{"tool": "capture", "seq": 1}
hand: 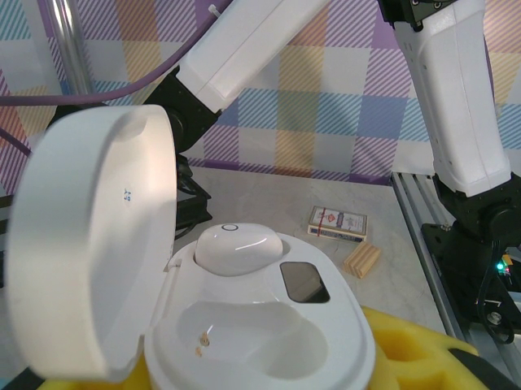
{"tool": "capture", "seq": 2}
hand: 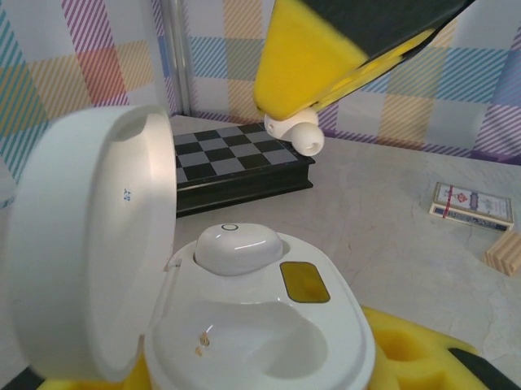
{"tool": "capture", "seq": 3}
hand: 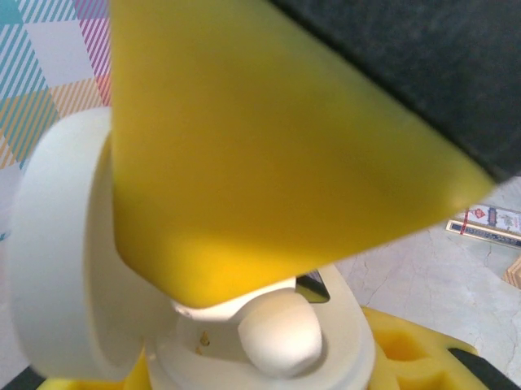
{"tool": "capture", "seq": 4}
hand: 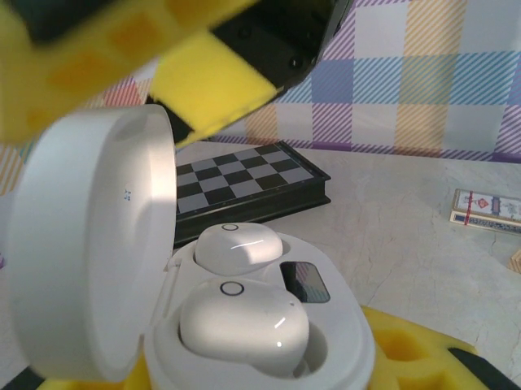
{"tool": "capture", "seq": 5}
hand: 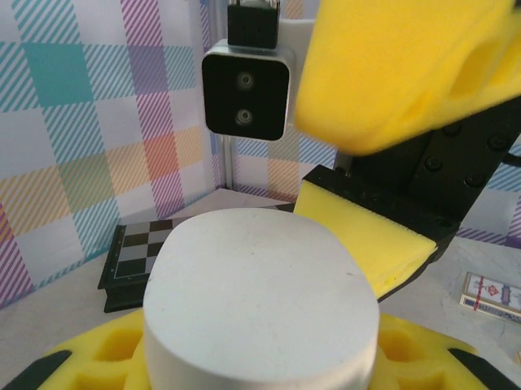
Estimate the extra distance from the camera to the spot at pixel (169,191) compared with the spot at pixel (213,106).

With the spot at pixel (213,106) set to zero depth, the spot at pixel (169,191) sits at 0.573 meters.

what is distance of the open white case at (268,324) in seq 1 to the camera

The scene depth at the open white case at (268,324) in seq 1 is 0.056 meters.

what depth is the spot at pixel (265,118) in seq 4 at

The spot at pixel (265,118) in seq 4 lies at roughly 0.774 meters from the camera.

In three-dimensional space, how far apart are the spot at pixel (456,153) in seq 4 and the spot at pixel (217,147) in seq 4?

The direct distance between the spot at pixel (456,153) in seq 4 and the spot at pixel (217,147) in seq 4 works out to 0.498 meters.

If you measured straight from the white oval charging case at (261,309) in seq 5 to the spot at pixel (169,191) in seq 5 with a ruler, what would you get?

The vector from the white oval charging case at (261,309) in seq 5 to the spot at pixel (169,191) in seq 5 has a length of 0.703 meters.

